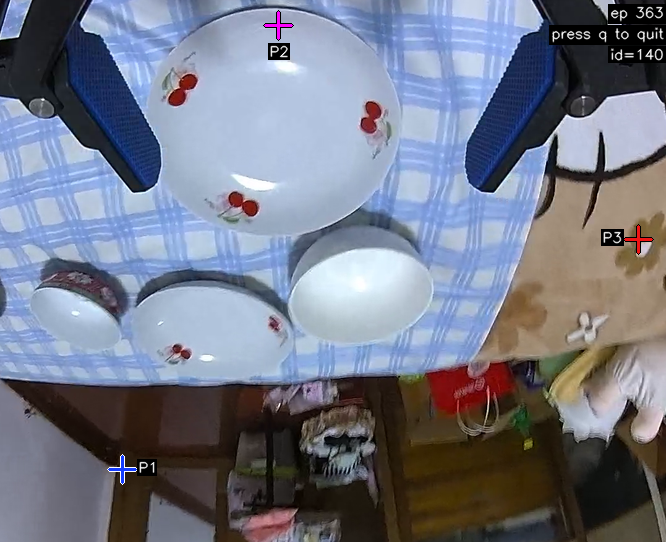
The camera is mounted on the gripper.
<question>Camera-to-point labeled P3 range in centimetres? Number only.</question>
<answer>39.5</answer>
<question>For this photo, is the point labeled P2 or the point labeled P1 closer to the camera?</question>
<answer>point labeled P2</answer>
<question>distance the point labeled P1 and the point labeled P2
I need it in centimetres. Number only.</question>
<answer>236.1</answer>
